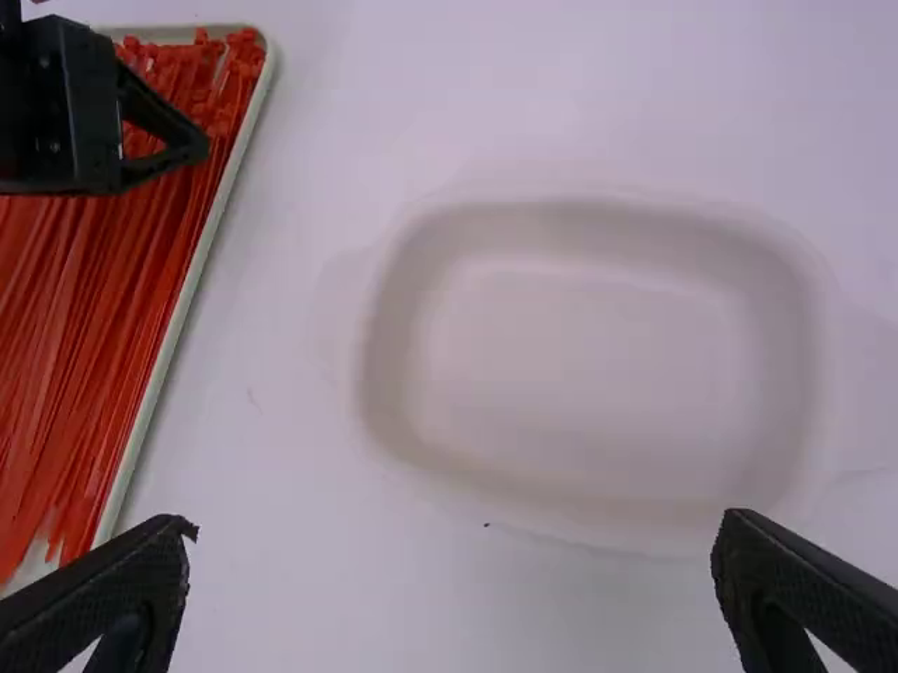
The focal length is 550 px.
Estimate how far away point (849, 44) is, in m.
0.28
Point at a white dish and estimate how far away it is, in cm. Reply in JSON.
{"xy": [597, 370], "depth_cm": 25.7}
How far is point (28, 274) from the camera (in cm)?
34.6
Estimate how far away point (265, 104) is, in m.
0.36
